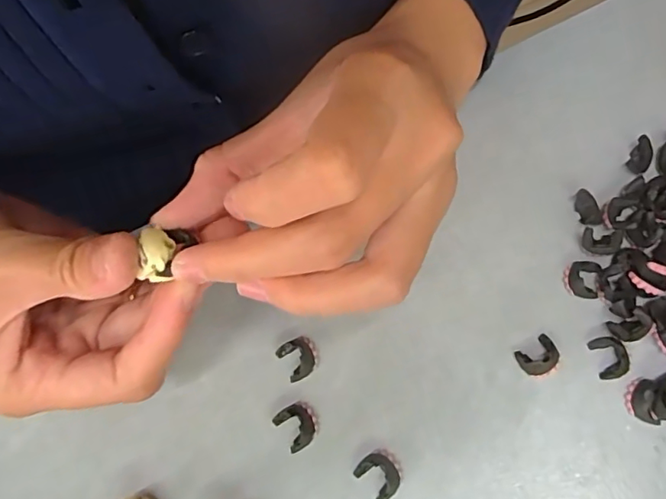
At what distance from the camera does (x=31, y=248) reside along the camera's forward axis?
7.05 inches

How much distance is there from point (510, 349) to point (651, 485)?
6.7cm

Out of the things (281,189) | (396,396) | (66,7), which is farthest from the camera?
(396,396)

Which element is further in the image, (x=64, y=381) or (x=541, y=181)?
(x=541, y=181)

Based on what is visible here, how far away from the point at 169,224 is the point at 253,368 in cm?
7.6

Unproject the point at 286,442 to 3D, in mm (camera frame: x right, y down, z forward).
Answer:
(-16, 72, 215)

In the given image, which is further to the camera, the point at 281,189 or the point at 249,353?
the point at 249,353

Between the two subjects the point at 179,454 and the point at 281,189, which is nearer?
the point at 281,189

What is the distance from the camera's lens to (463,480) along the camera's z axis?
0.198 meters

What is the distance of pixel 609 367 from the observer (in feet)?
0.655

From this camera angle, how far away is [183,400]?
22.7 centimetres

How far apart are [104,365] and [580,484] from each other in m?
0.167

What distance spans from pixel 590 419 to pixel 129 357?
16.2cm

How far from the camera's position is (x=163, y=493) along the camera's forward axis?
21.4 centimetres

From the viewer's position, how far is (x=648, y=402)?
188 millimetres

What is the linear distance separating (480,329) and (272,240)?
0.350ft

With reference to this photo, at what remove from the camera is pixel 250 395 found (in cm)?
22.4

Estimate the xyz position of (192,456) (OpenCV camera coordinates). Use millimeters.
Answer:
(-50, 77, 219)

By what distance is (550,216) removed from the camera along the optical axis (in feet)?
0.757

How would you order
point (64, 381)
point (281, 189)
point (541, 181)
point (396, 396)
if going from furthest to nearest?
point (541, 181), point (396, 396), point (64, 381), point (281, 189)

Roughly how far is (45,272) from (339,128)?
104 mm

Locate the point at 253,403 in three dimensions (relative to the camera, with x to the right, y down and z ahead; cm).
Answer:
(-2.9, 5.9, 22.3)

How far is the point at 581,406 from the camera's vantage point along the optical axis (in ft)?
0.653
